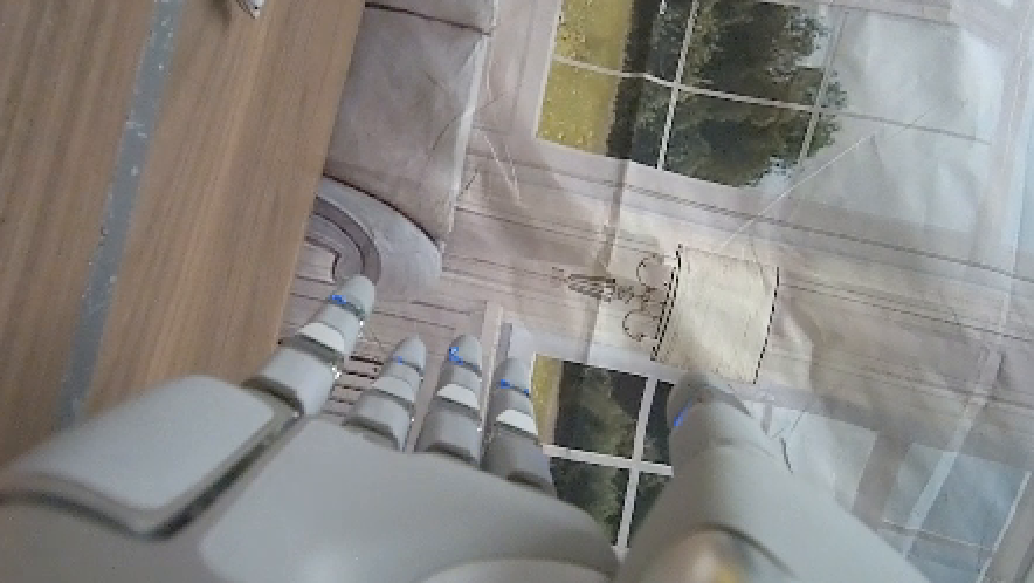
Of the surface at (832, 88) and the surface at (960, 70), the surface at (960, 70) is higher.
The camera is 15.1cm above the table.
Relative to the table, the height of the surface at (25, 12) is 0.0cm.
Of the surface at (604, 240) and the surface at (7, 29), the surface at (604, 240) is higher.
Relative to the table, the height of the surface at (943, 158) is 55.0cm.
